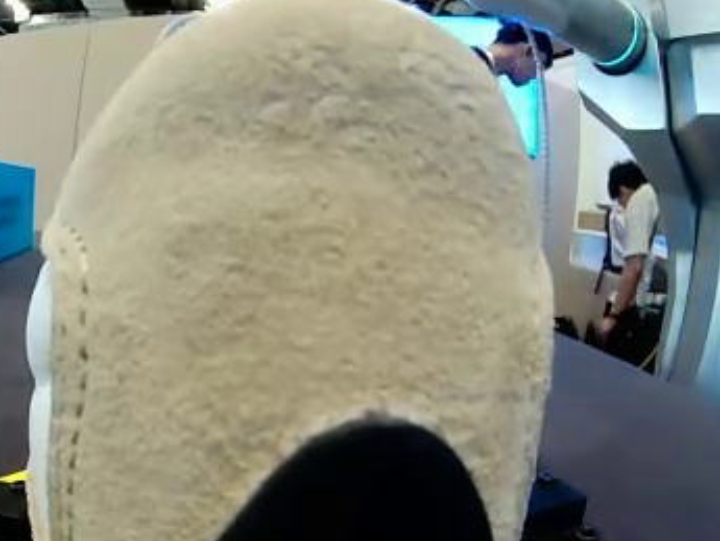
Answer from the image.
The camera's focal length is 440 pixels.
point (405, 249) distance from viewpoint = 0.04 meters
point (566, 264) camera range = 2.95 meters
camera-to-point (387, 412) distance = 0.04 meters
